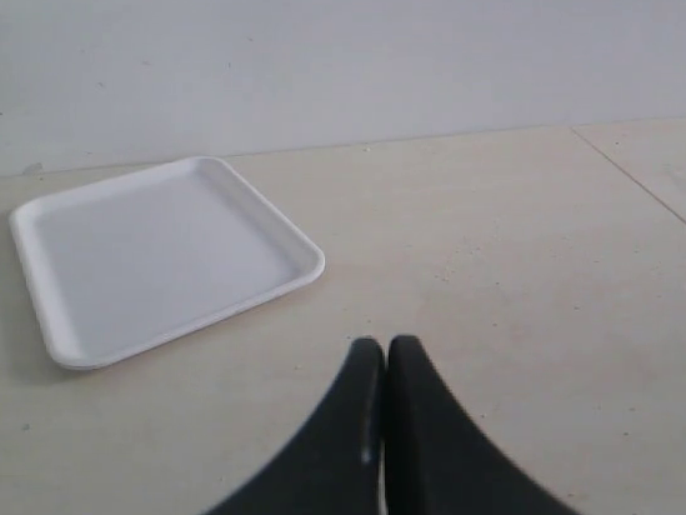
Could you tell me how far to the left or right the tray near column 144, row 258 is from the fingers? Answer in a sentence. -> Compared with the fingertips, the tray near column 144, row 258 sits off to the side by 194 mm to the left.
how far do the fingers have to go forward to get to the tray near column 144, row 258
Answer in a sentence. -> For the fingertips to be even with the tray near column 144, row 258, the arm must advance 360 mm.
